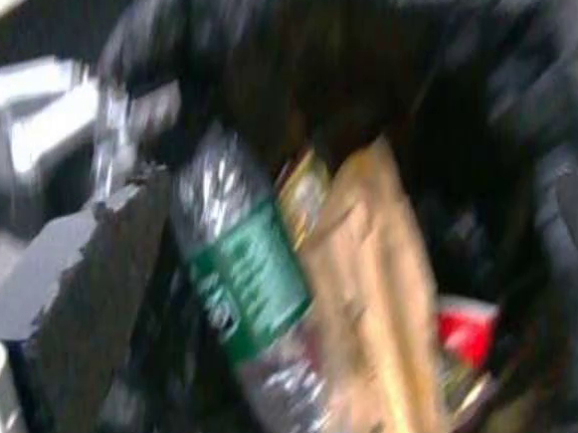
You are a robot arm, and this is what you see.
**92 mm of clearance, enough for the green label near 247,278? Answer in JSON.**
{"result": true}

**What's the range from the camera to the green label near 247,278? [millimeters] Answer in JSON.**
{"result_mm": 281}

